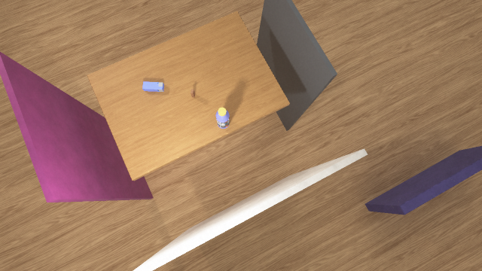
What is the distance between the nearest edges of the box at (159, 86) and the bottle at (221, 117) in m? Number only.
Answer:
0.266
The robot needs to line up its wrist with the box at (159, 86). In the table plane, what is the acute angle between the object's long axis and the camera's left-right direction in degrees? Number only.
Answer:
2
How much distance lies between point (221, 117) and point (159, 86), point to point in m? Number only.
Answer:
0.334
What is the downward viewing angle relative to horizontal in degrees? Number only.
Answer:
77
